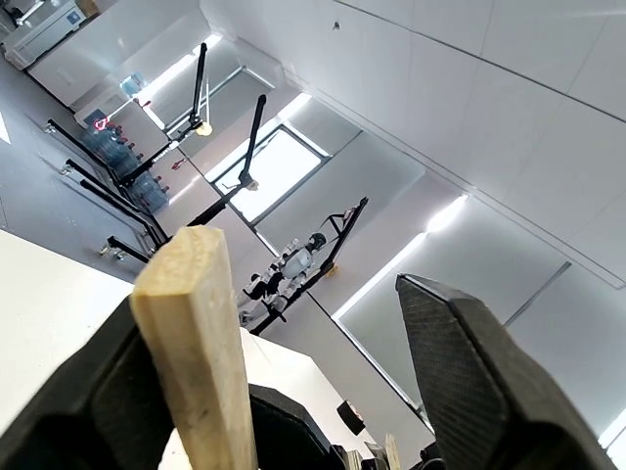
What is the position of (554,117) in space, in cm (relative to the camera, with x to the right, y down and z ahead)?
(139.0, -79.8, 170.9)

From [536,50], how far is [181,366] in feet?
7.240

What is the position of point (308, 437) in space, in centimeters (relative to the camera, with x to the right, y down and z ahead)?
(-0.2, 8.1, 13.4)

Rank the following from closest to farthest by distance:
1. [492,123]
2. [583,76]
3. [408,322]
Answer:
[408,322] < [583,76] < [492,123]

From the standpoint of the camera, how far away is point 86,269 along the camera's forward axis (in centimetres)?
43.0

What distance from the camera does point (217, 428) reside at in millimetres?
71

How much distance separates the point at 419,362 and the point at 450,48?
2444 millimetres

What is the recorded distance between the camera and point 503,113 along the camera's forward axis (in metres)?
1.930

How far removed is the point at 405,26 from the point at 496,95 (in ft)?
2.589

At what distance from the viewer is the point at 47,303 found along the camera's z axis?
32.0cm

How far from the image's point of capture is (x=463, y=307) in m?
0.068

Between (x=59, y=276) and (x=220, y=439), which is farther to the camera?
(x=59, y=276)

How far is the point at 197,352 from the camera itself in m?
0.062

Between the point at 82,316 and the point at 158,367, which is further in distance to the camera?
the point at 82,316

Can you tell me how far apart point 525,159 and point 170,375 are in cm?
254.6

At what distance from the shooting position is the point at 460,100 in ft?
6.946

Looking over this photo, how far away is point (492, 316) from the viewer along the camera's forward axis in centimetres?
6.7

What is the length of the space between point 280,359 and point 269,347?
52 millimetres

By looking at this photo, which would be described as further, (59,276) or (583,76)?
(583,76)

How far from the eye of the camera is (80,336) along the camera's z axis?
0.327 m

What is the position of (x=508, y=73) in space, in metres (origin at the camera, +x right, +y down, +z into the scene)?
(1.147, -1.072, 1.745)

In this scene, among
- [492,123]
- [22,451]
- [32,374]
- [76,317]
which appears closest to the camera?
[22,451]

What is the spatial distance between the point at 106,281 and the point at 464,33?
2274mm
